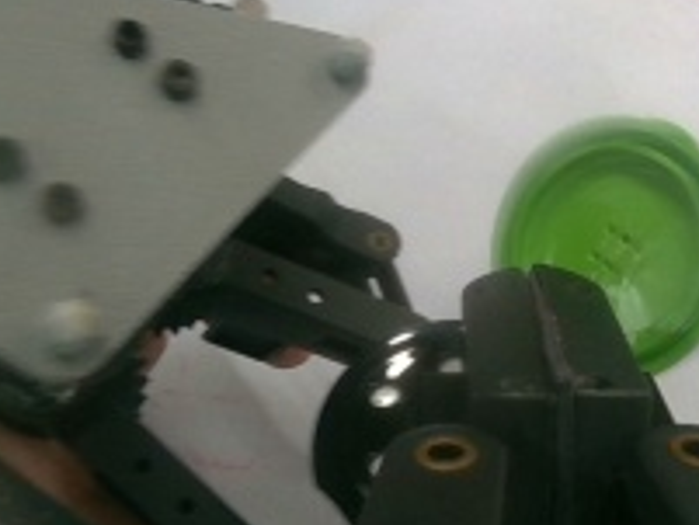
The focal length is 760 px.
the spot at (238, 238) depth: 160 mm
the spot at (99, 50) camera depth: 87 mm
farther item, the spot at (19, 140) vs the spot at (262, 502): the spot at (262, 502)
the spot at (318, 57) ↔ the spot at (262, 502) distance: 161 mm
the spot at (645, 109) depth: 283 mm
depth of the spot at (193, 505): 131 mm
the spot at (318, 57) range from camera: 98 mm
